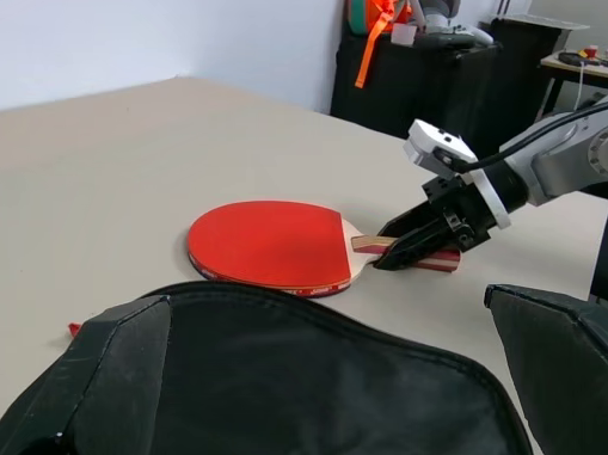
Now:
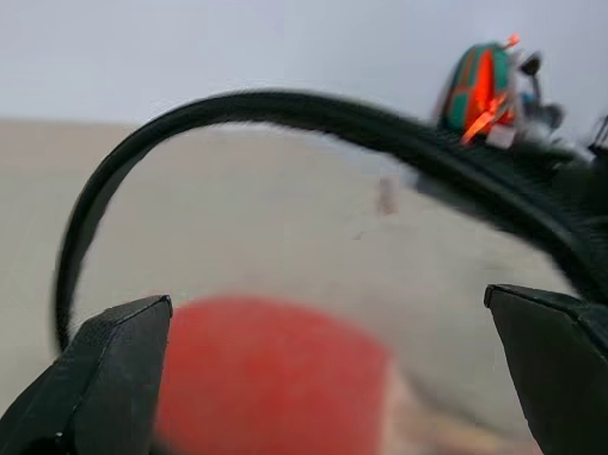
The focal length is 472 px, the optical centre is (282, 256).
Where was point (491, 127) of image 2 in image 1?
[392, 26]
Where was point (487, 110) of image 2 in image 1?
[386, 9]
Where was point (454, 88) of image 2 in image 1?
out of view
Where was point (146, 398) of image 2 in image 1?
on the gripper
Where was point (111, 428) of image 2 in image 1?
on the gripper
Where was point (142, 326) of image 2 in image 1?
on the gripper
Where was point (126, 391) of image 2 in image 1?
on the gripper
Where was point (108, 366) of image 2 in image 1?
on the gripper
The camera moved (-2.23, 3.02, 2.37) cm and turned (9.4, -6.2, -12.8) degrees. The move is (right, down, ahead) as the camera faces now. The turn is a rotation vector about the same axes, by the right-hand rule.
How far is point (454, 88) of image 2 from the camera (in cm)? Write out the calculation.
Match in image 1: out of view, so can't triangulate
Depth ≈ 118.2 cm
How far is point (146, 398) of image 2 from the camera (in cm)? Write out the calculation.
Match in image 1: it moves with the camera, so can't triangulate
Depth ≈ 8.7 cm
